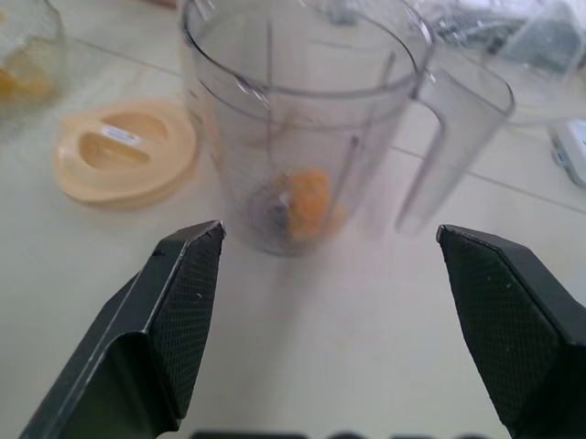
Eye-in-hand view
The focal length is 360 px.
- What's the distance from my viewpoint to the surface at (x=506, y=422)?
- 2.7 inches
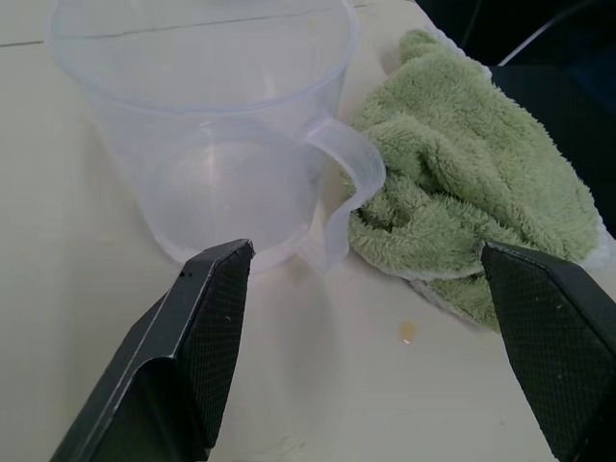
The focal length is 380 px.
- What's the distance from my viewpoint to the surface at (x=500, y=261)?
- 3.6 inches
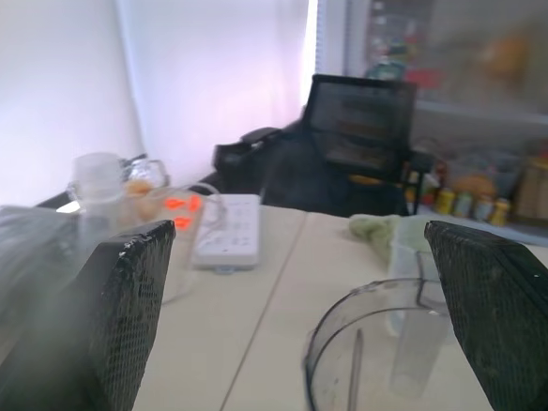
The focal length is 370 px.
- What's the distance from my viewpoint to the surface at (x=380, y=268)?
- 19.1 inches
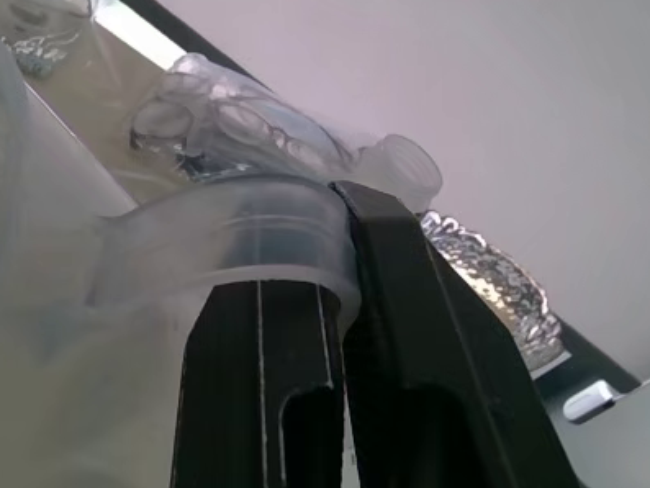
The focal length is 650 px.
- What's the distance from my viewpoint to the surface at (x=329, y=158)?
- 22.9 inches
